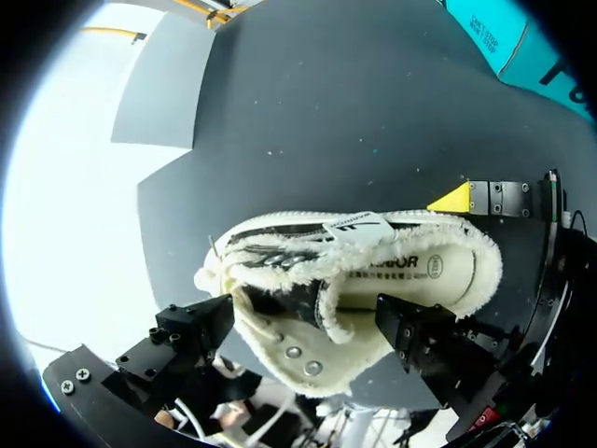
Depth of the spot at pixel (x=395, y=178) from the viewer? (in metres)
0.143 m
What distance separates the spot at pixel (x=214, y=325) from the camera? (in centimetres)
7.9 cm
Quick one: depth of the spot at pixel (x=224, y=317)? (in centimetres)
9.2 cm
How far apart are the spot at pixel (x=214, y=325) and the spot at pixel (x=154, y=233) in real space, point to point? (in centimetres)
42.2 cm
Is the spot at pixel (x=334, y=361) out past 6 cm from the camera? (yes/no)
yes
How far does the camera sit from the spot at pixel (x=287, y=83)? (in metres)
0.172 m
